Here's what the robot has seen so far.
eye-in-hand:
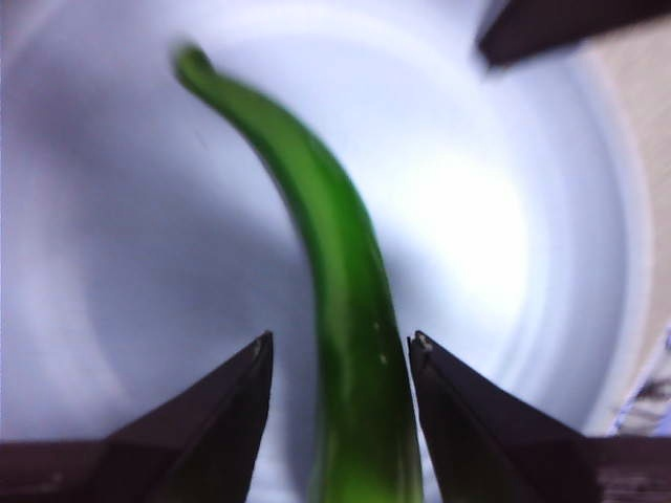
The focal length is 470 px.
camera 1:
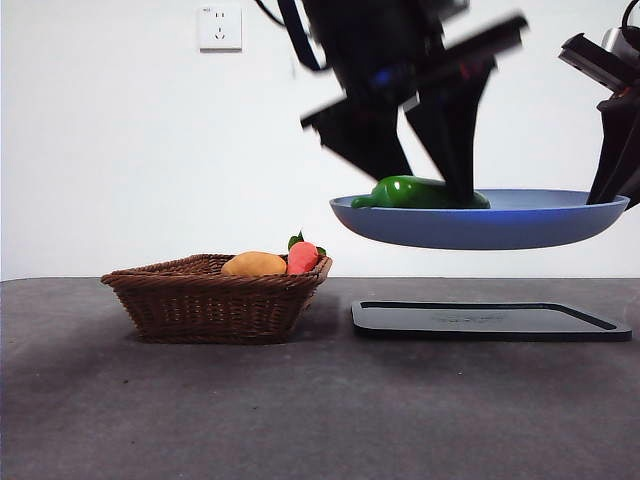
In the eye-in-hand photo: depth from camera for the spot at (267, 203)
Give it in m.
Looks like 0.192 m.
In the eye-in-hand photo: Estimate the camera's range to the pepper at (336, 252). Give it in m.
Approximately 0.163 m.
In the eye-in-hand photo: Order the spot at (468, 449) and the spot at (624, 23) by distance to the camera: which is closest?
The spot at (468, 449).
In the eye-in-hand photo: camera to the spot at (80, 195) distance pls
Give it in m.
0.153 m or so.
